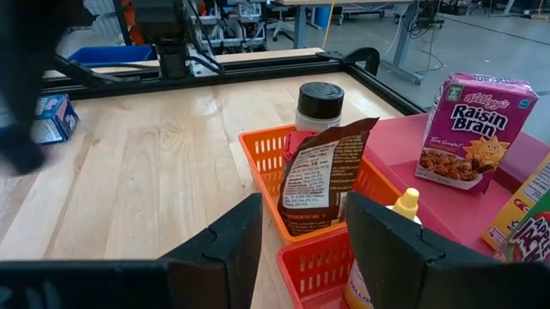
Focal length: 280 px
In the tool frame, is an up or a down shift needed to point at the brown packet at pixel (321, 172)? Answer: down
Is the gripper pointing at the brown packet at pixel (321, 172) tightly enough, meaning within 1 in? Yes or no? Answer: No.
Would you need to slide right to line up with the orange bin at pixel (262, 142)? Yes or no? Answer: No.
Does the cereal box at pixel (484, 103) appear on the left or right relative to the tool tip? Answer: right
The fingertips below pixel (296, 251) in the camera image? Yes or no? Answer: No.
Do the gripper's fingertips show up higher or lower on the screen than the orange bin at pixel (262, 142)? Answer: Lower.
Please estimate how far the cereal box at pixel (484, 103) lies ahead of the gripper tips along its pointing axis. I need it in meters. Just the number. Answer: 0.169
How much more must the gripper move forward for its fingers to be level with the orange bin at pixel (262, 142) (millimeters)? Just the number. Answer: 211
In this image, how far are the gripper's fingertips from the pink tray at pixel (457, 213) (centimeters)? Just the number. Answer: 26.4
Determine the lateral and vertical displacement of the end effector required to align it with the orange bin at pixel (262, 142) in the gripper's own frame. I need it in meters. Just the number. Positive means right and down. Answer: -0.027, 0.044
